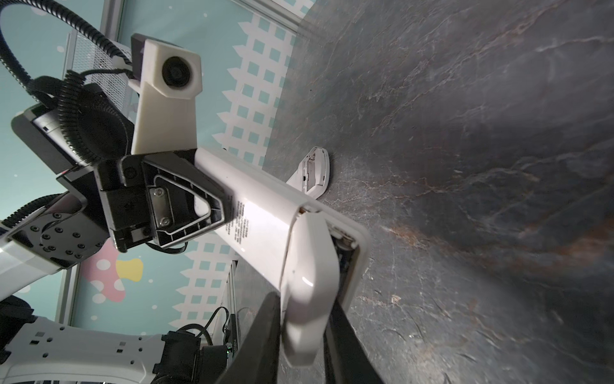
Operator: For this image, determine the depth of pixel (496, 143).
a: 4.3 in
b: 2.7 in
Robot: a: 4.3 in
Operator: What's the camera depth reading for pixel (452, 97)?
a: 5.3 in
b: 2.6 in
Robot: a: 5.3 in
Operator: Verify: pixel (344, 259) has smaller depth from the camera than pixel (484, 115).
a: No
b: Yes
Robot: b: Yes
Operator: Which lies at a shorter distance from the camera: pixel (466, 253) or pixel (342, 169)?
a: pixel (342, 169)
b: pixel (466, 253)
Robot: b: pixel (466, 253)
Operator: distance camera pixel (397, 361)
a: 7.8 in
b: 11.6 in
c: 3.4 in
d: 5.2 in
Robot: d: 5.2 in
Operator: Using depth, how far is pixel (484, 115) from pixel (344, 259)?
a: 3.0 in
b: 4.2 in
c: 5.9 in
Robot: b: 4.2 in
